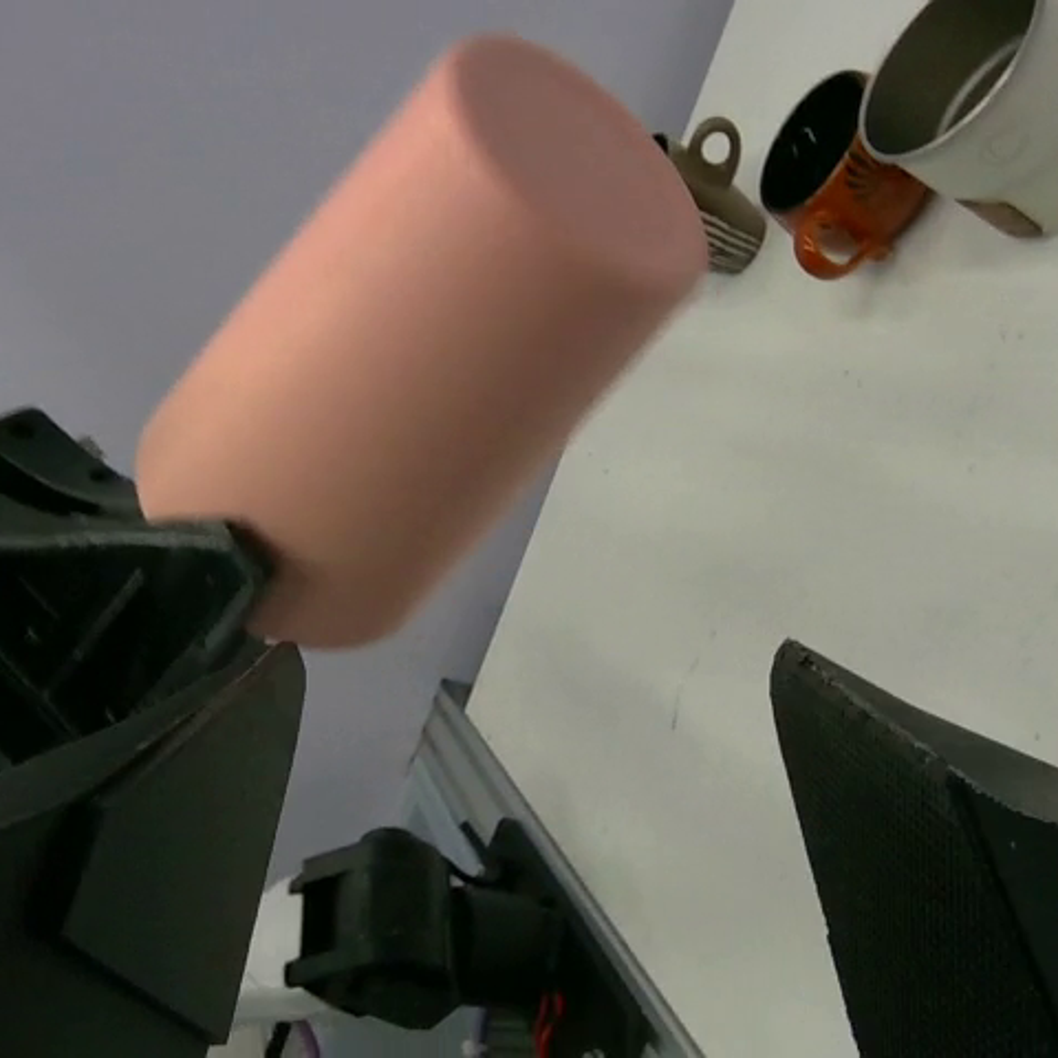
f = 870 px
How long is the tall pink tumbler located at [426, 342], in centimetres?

approx. 11.6cm

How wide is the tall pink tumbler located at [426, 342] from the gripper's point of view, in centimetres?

approx. 6.8cm

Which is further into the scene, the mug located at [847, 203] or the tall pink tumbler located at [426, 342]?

the mug

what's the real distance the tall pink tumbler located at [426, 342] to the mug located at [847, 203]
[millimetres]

approx. 322mm

